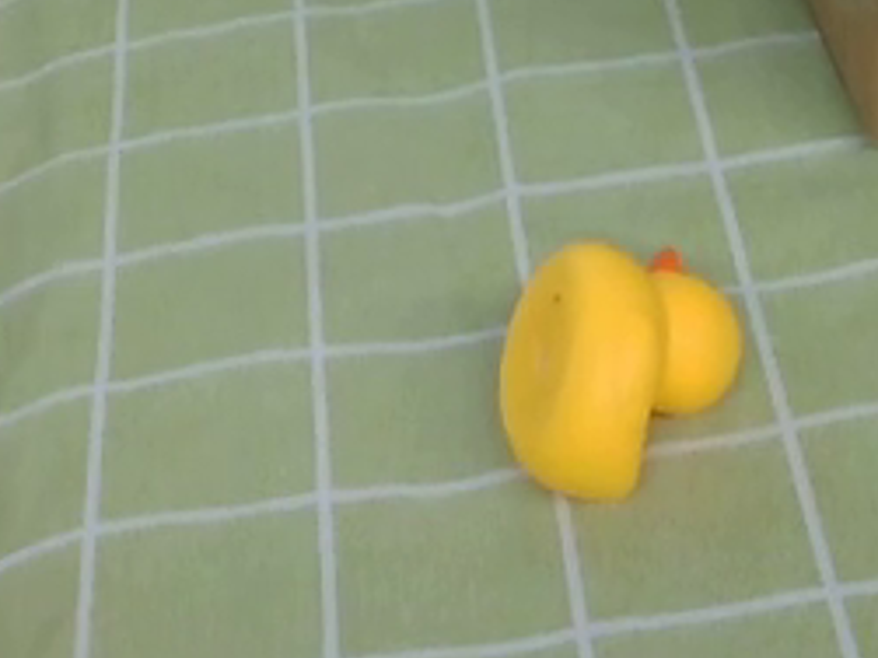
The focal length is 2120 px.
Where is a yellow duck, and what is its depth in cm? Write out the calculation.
Position in the image: (620, 341)
Opposite edges: (516, 451), (686, 275)
Size in pixels = √((686 - 516)² + (451 - 275)²) = 245 px
Actual size ≈ 5.1 cm
Depth = focal length × actual size / size in pixels = 2120 × 5.1 / 245 = 44.1 cm
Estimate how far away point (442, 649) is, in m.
0.415
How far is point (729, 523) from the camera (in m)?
0.430
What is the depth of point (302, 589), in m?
0.430
